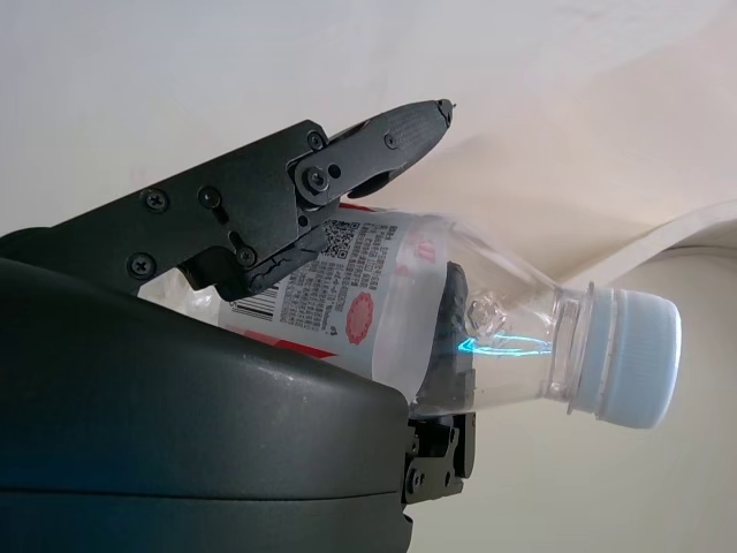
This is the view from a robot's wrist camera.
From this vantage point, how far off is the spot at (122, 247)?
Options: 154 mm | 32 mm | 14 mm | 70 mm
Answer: 70 mm
